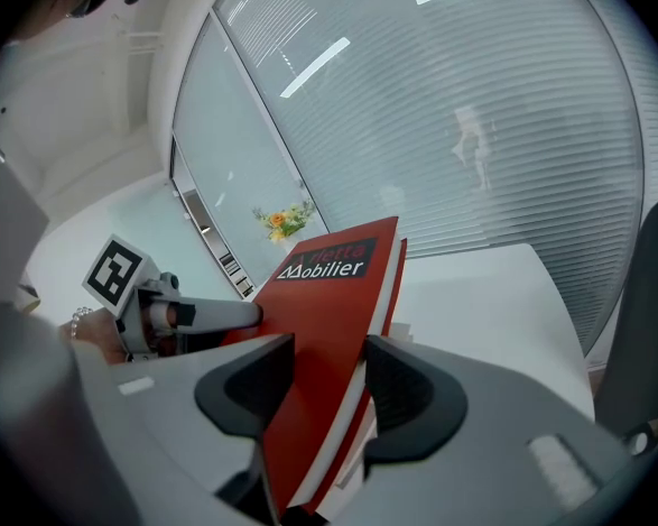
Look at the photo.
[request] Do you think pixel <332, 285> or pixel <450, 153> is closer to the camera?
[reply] pixel <332, 285>
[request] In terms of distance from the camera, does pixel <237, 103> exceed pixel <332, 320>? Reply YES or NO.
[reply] YES
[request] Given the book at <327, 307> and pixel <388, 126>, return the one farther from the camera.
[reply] pixel <388, 126>
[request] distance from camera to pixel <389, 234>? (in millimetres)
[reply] approx. 150 millimetres
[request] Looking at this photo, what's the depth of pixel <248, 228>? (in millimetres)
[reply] approx. 992 millimetres
